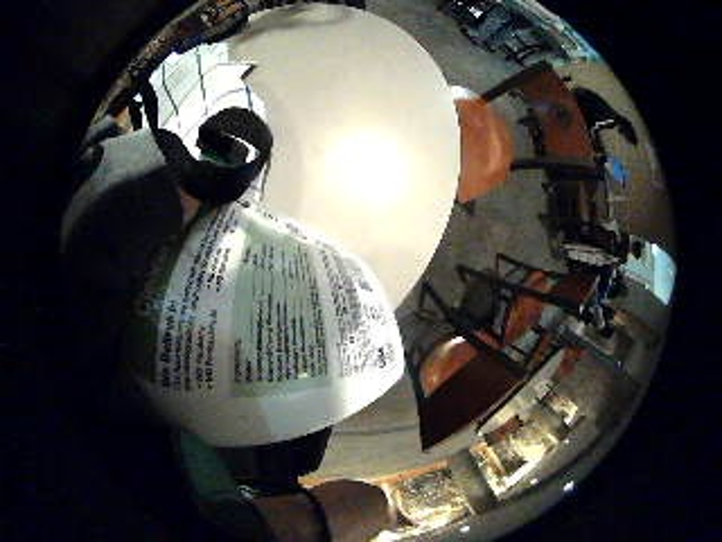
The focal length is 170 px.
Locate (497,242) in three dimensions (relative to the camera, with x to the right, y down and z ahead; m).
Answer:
(0.923, -0.129, 1.009)

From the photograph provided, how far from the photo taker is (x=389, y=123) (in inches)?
6.40

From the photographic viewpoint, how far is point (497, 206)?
3.099 ft

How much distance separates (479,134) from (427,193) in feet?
1.737

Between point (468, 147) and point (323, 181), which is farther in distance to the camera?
point (468, 147)

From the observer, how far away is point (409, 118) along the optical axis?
16.2cm

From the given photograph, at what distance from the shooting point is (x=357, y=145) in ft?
0.556

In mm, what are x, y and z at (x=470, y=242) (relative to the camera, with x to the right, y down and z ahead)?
(684, -120, 1010)

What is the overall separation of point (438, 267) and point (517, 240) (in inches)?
27.52

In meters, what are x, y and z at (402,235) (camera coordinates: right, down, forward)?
(0.043, -0.030, 0.200)

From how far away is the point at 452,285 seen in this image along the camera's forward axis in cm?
108.5

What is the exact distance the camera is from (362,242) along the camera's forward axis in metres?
0.196

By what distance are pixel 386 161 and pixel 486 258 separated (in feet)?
3.910

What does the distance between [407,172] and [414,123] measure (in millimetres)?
67

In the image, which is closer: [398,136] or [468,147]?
[398,136]

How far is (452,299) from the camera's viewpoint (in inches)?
43.79

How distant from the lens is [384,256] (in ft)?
0.667

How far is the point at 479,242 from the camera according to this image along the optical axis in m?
1.011

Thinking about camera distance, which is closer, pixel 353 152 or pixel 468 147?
pixel 353 152

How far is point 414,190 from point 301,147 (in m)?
0.141

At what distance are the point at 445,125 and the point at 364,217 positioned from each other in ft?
0.545
